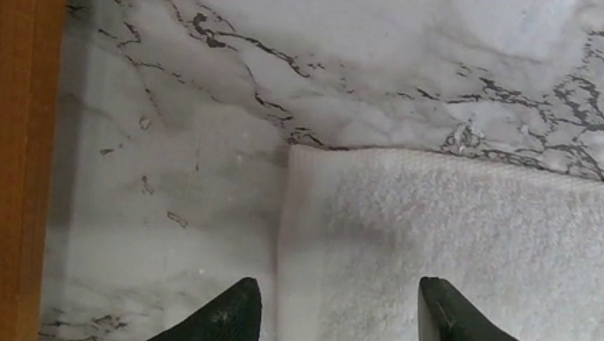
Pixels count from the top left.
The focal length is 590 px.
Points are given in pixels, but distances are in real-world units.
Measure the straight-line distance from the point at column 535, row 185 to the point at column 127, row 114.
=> The point at column 535, row 185 and the point at column 127, row 114 are 11.0 cm apart.
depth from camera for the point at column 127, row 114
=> Measured from the camera, the point at column 127, row 114 is 16.1 cm away.
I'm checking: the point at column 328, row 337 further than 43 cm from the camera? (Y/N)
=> N
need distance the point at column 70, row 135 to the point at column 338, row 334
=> The distance from the point at column 70, row 135 to the point at column 338, row 334 is 9.5 cm.
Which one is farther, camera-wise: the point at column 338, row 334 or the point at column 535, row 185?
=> Between the point at column 338, row 334 and the point at column 535, row 185, the object deeper in the scene is the point at column 338, row 334.
